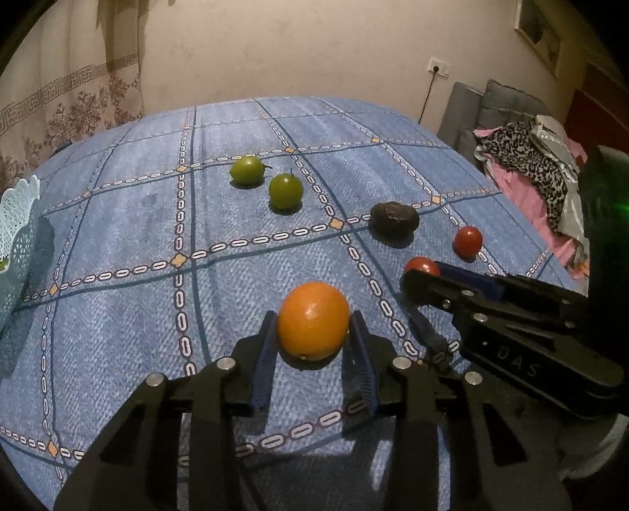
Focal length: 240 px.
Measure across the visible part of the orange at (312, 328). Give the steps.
Physical span ~ 4.1 cm
Edge pixels: (308, 361), (318, 281)
Apparent span = sqrt((318 - 308)**2 + (361 - 281)**2) = 81 px
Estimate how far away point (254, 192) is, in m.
0.209
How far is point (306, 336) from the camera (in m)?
0.107
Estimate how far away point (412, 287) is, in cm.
14.2
